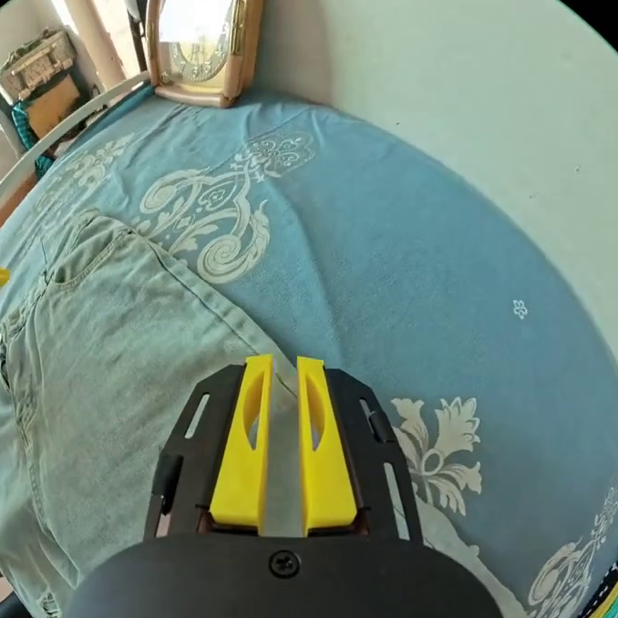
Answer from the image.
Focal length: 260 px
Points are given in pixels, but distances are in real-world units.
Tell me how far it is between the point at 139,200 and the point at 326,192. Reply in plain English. Going straight from the point at 139,200 to the point at 326,192 covers 0.281 metres.
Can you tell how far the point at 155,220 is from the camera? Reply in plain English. The depth of the point at 155,220 is 0.316 metres.
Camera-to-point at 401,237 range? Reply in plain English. The point at 401,237 lies at roughly 0.293 metres from the camera.
